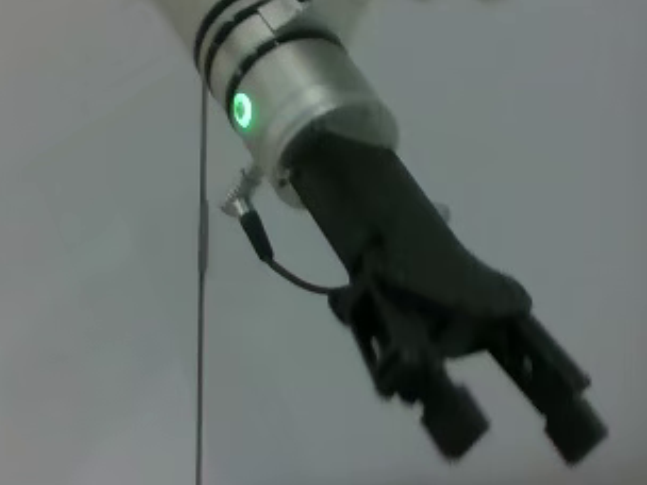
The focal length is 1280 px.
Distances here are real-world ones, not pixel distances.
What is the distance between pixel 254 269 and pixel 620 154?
0.264m

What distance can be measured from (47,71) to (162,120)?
70mm

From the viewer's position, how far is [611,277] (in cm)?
87.2

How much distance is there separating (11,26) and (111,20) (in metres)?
0.055

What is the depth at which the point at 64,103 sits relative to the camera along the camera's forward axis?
0.728 meters

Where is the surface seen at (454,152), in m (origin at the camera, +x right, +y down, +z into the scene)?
(0.083, -0.057, 0.818)

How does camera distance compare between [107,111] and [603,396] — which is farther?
[603,396]

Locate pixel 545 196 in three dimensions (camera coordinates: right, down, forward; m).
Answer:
(0.146, -0.030, 0.846)

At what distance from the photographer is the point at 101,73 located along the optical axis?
73.2cm

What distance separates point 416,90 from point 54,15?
224 mm

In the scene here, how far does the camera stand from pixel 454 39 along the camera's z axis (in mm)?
808

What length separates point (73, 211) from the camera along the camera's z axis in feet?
2.415

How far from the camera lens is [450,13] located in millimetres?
804

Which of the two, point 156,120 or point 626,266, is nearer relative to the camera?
point 156,120

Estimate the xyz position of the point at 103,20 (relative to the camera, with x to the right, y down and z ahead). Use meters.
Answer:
(-0.123, -0.125, 0.729)

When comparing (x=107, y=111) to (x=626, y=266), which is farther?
(x=626, y=266)

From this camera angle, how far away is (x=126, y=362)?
0.758 metres

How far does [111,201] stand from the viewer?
74.3 cm

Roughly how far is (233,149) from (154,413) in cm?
16.5

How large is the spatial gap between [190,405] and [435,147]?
0.222 m

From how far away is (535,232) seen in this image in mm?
847
